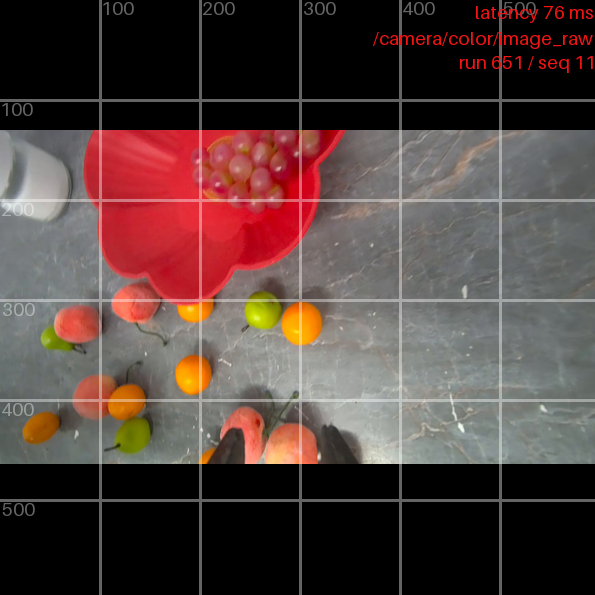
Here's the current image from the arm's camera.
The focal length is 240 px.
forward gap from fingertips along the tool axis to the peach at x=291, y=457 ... 1.8 inches.
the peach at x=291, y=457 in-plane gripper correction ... Right: 0.4 inches, then down: 3.4 inches.
